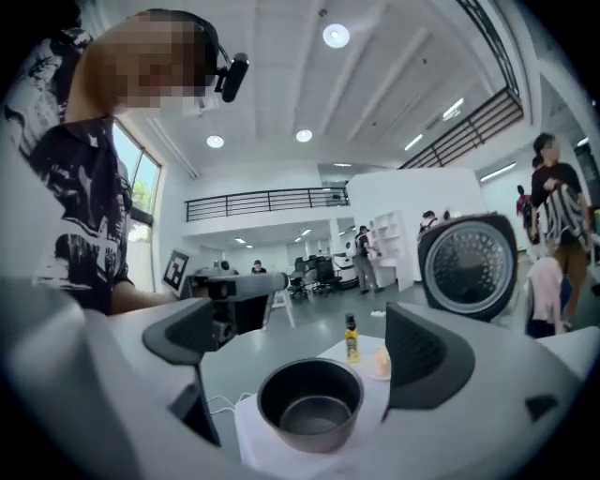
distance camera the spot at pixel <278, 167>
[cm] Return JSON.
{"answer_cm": 533.2}

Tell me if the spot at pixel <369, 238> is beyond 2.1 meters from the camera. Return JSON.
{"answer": true}

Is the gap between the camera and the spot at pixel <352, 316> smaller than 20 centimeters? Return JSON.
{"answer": false}

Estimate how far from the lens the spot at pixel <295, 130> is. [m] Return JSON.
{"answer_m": 5.139}

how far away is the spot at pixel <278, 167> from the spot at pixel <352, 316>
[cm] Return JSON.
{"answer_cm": 583.6}

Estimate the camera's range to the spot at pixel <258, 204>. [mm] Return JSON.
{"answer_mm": 4945}

